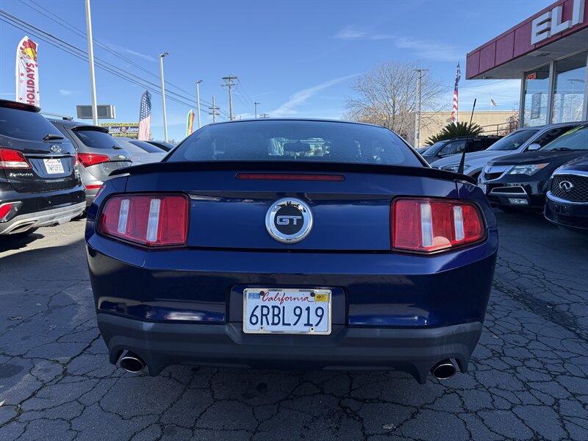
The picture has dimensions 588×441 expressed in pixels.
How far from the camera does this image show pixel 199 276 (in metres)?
1.65

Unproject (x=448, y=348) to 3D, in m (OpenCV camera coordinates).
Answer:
(0.65, 0.53, 1.69)

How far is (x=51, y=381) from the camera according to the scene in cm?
234

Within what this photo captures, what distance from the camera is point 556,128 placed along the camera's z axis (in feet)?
25.5

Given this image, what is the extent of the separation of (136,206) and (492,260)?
161 cm

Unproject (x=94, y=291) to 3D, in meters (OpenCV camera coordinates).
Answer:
(-0.92, 0.33, 1.87)

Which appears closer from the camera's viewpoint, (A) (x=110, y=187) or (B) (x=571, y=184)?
(A) (x=110, y=187)

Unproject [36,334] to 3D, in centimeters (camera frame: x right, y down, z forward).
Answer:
(-186, 82, 292)

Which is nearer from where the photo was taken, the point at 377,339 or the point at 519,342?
the point at 377,339

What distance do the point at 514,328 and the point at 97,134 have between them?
21.7 ft

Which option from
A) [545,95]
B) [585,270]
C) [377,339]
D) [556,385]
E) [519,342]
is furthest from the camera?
[545,95]

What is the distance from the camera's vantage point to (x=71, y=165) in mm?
5195

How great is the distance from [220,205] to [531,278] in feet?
12.5

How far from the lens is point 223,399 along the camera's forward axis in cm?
217

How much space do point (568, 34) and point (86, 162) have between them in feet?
44.3

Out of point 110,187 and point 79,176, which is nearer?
point 110,187

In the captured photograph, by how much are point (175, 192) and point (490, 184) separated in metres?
6.14

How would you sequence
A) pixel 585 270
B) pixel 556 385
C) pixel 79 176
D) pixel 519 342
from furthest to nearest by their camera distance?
pixel 79 176 > pixel 585 270 > pixel 519 342 > pixel 556 385

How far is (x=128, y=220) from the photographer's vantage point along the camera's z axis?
180 cm

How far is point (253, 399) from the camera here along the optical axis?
218 cm

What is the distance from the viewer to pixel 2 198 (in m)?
4.04

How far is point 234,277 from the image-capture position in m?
1.64

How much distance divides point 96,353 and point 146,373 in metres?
0.57
